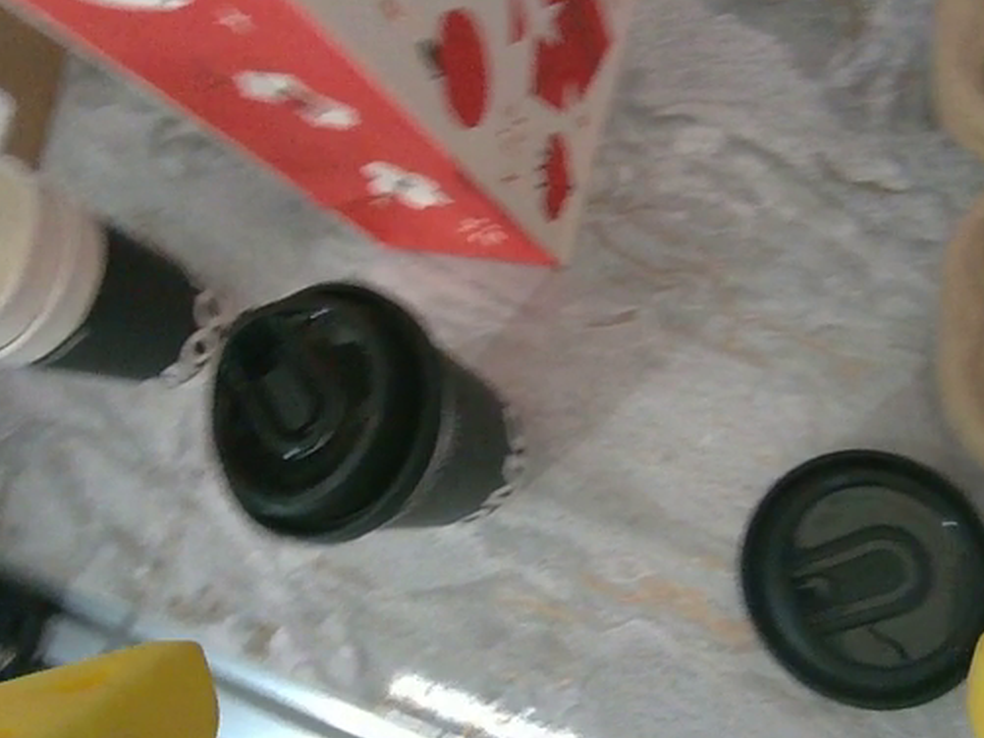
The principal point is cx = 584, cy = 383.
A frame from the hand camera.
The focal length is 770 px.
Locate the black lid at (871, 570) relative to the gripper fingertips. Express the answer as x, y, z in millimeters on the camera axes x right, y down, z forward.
(96, 28, 164)
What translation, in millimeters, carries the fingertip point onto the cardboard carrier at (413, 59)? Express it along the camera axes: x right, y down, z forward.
(-55, -137, 147)
